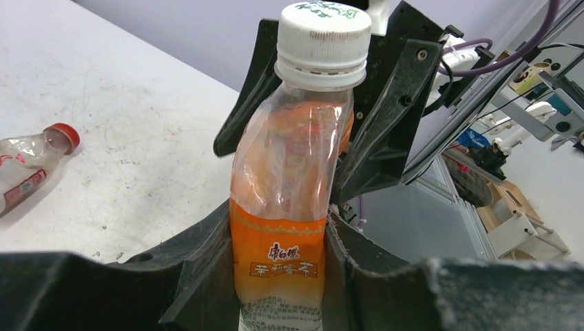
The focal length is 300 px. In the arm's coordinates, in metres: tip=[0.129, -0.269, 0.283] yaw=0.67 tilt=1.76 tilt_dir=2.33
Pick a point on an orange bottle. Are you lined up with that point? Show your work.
Orange bottle: pixel (295, 139)
Spot straight below the gripper: (280, 203)
Gap right in the picture ≈ -0.015 m, ignoring height (the point only appears right of the landing spot because of the viewpoint)
Gap up in the picture ≈ -0.015 m, ignoring height (the point only appears above the landing spot because of the viewpoint)
Picture right, in the arm's axes = (cos(yaw), sin(yaw)) = (cos(0.67), sin(0.67)) = (0.784, 0.621)
Picture up, in the arm's axes = (-sin(yaw), cos(yaw)) = (-0.621, 0.784)
Move = gap right × picture right + gap up × picture up = -0.015 × (0.784, 0.621) + (-0.015) × (-0.621, 0.784) = (-0.002, -0.021) m
Target = tip + move = (0.129, -0.269) + (-0.002, -0.021) = (0.127, -0.290) m
Distance to move = √((-0.002)² + (-0.021)²) = 0.021 m
Lined up (within 0.02 m)? 0.021 ≥ 0.02, so no
